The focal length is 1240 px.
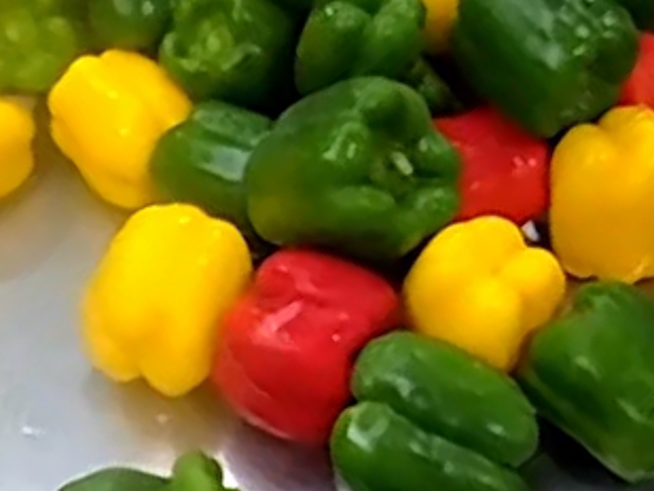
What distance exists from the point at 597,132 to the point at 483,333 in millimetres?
158

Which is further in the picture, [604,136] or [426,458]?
[604,136]

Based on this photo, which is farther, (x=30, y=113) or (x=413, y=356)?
(x=30, y=113)

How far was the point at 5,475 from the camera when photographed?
70.9 centimetres

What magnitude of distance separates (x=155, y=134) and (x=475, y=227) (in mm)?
229

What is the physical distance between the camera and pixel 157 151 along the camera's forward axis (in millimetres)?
791

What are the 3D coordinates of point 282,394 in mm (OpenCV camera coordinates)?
(-24, 80, 674)

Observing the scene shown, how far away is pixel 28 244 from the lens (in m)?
0.835

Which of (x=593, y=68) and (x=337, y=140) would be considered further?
(x=593, y=68)

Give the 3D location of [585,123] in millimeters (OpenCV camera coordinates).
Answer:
(162, -76, 770)

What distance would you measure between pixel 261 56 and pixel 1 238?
0.693 ft

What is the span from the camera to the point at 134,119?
0.813 metres

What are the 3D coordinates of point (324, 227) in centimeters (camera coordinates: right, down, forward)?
(-0.1, -1.0, 69.0)

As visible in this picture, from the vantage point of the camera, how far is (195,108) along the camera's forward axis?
0.807 metres

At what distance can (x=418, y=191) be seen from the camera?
70.6 cm

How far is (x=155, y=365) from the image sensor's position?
0.713m

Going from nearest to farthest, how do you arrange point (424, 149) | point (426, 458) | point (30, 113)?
point (426, 458)
point (424, 149)
point (30, 113)

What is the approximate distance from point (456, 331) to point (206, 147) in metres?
0.199

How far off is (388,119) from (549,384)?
16.9cm

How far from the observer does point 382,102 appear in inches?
26.88

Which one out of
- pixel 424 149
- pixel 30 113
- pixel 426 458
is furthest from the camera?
pixel 30 113

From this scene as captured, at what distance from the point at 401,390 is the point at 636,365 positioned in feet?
0.407

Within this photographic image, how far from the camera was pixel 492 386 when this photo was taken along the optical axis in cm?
65.8
